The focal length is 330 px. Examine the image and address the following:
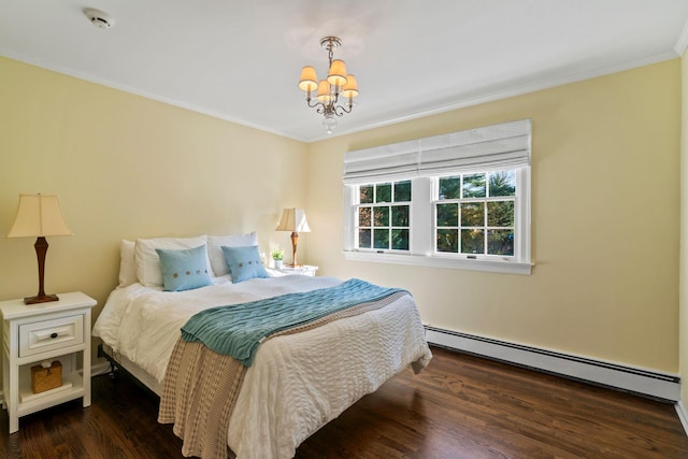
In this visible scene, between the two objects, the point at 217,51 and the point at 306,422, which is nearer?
the point at 306,422

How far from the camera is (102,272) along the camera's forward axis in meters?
2.81

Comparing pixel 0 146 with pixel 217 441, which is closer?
pixel 217 441

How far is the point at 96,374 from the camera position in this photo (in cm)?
275

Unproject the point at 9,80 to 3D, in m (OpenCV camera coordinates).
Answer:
(-2.39, -1.06, 2.36)

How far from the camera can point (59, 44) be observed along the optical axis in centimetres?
227

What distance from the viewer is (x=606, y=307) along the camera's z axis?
103 inches

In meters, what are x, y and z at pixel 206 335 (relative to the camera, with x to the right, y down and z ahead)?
(-0.70, 0.54, 1.70)

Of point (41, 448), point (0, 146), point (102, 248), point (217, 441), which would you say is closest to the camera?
point (217, 441)

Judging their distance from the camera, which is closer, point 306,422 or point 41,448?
point 306,422

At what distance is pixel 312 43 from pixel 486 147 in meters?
1.85

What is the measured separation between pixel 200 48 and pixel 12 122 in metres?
1.45

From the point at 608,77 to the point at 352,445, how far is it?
3232 millimetres

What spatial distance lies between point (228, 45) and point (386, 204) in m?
2.34

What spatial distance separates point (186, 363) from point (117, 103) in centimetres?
242

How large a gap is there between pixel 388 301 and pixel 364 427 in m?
0.82

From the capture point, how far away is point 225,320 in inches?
72.0

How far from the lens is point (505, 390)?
255cm

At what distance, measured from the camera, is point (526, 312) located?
296cm

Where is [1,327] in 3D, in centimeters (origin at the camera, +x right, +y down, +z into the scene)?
(-242, 69, 235)

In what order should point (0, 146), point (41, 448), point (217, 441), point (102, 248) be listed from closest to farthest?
1. point (217, 441)
2. point (41, 448)
3. point (0, 146)
4. point (102, 248)

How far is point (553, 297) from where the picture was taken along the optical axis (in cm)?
283

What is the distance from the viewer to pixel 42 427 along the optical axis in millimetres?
2062
